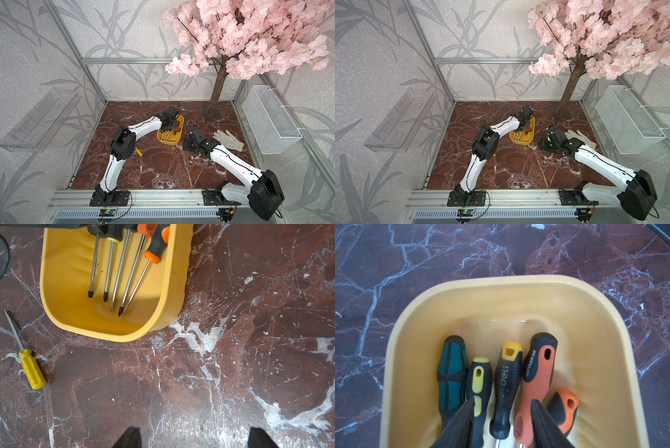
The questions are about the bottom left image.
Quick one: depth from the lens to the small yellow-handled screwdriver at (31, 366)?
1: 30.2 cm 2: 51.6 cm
1
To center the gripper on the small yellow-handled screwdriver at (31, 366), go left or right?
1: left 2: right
1
